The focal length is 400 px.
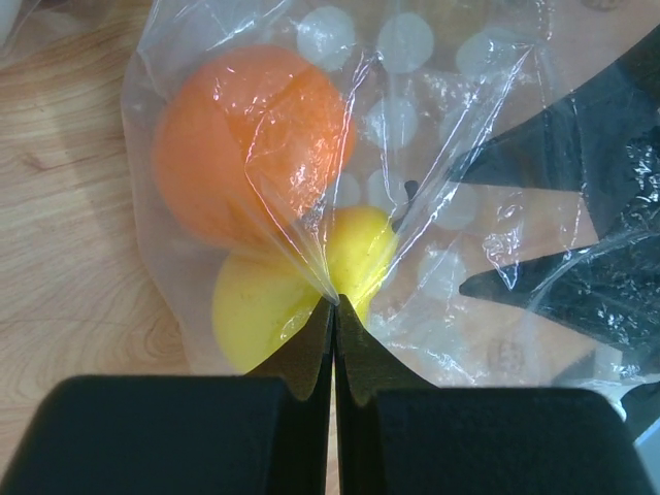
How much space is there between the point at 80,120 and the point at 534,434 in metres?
0.198

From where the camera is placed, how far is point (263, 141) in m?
0.147

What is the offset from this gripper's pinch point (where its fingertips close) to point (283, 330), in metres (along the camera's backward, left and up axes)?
(-0.017, 0.021, -0.013)

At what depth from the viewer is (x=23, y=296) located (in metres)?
0.168

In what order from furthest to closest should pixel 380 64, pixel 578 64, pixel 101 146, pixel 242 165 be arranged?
pixel 578 64 > pixel 380 64 > pixel 101 146 > pixel 242 165

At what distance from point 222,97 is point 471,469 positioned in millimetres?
149

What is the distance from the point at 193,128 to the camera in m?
0.148

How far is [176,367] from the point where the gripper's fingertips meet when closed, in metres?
0.102

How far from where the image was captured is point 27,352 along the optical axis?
0.171 meters

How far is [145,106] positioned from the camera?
17.3 cm

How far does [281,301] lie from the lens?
0.167m

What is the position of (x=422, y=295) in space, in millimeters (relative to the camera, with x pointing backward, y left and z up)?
(-258, -55, -29)

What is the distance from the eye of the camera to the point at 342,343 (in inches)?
3.80

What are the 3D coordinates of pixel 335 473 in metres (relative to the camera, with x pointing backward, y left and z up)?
(-0.064, 0.000, -0.036)

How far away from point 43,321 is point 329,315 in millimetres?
136

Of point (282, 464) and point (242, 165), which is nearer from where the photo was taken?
point (282, 464)

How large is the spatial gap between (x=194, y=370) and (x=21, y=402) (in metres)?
0.072

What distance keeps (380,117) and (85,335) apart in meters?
0.185

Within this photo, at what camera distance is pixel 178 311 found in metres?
0.196

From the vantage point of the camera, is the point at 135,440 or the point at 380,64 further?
the point at 380,64

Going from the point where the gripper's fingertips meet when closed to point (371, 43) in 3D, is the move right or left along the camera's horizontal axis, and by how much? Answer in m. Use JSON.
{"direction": "right", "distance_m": 0.020}

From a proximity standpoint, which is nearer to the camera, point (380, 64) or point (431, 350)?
point (380, 64)

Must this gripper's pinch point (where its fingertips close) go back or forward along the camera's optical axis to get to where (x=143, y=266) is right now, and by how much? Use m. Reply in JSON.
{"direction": "forward", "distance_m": 0.038}

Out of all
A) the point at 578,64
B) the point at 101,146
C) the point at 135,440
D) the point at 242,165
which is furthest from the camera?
the point at 578,64

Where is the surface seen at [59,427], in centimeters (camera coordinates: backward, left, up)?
(-3.0, 2.1, -1.4)

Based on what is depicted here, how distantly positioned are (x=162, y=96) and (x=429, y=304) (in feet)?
0.630

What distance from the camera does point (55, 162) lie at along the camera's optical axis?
167 millimetres
